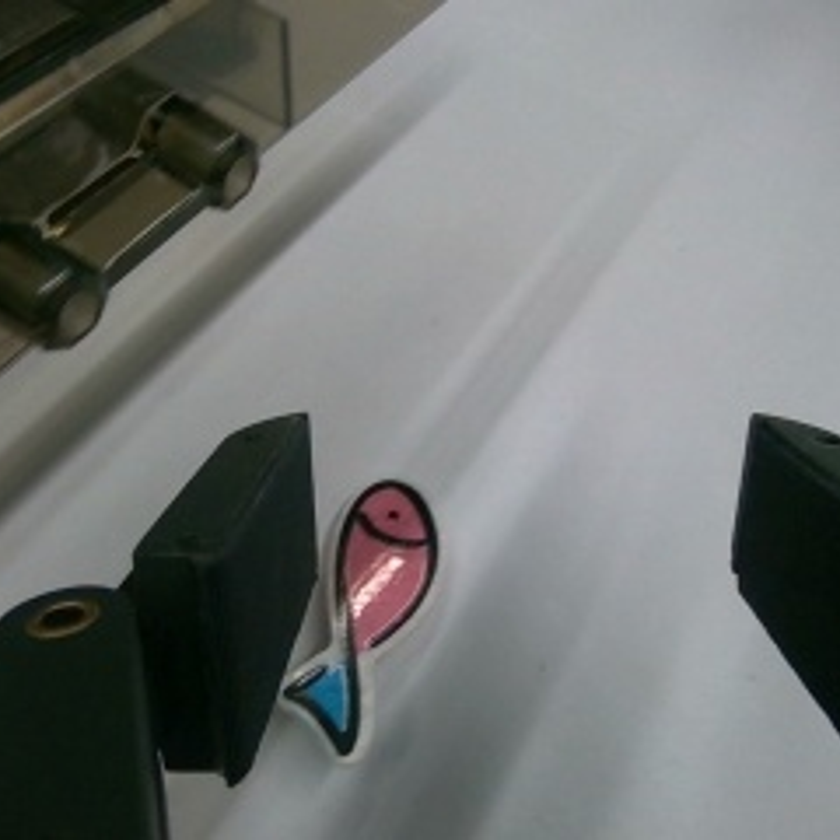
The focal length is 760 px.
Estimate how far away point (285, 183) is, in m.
0.201
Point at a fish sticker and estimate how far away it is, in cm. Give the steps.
Location: (386, 551)
Edge pixels: (326, 734), (408, 488)
Apparent size = √((408 − 326)² + (734 − 488)²) = 259 px
Actual size ≈ 5.0 cm
Depth = focal length × actual size ÷ apparent size = 760 × 5.0 ÷ 259 = 14.7 cm
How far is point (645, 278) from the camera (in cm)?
19.7
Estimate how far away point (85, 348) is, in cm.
16.9
